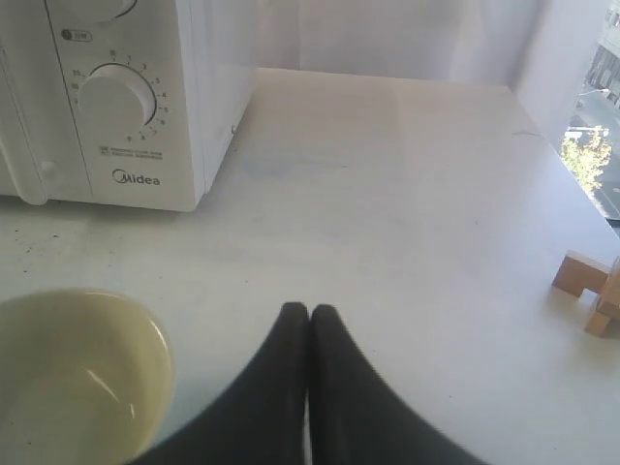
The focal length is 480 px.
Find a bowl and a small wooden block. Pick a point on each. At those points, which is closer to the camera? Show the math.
Bowl: at (87, 373), depth ≈ 27.8 cm
Small wooden block: at (579, 273), depth ≈ 34.5 cm
Compare the depths: 27.8 < 34.5
Closer to the camera: bowl
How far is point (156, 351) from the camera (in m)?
0.25
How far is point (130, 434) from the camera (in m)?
0.25
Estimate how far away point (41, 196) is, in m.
0.38
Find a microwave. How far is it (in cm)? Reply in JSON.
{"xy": [126, 94], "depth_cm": 31.7}
